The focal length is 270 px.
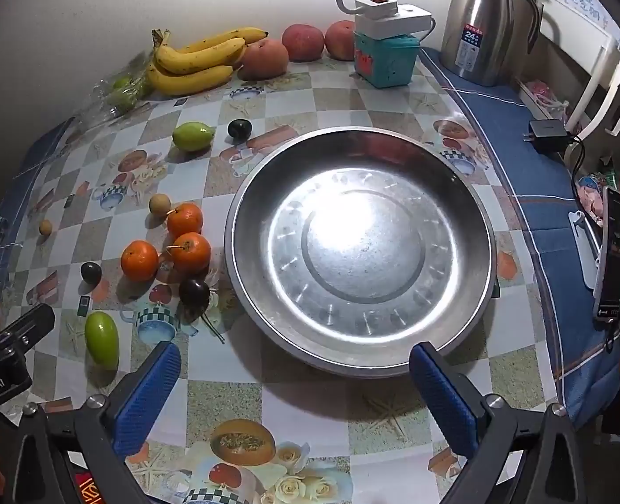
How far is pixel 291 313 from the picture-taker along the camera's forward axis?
218 millimetres

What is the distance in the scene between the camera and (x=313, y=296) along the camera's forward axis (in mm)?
226

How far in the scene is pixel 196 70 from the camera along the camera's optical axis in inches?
13.52

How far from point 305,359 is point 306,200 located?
15.5cm

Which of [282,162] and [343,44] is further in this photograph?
[343,44]

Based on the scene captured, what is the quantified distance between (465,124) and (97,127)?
0.657 m

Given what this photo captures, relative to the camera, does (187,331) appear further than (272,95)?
No

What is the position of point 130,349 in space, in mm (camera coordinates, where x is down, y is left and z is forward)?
(94, 175, 209)

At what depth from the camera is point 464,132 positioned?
0.997 ft

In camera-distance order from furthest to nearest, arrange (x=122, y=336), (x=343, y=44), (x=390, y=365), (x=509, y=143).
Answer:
(x=343, y=44) → (x=509, y=143) → (x=122, y=336) → (x=390, y=365)

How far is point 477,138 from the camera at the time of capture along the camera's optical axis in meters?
0.301

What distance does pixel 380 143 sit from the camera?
26.4 cm

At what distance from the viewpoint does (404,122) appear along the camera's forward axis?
0.311 metres

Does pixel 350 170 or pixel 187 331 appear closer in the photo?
pixel 187 331

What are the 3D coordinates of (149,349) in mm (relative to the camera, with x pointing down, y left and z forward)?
(91, 151, 210)

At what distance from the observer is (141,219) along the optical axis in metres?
0.272

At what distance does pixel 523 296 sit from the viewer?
0.696 ft

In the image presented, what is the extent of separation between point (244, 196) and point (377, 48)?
0.923 ft

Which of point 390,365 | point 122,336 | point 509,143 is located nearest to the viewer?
point 390,365

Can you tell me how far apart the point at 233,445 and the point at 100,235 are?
29.1 cm

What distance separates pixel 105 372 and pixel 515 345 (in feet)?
1.352

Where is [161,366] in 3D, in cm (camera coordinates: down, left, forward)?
(4.2, 5.4, 8.2)

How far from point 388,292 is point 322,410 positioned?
113mm
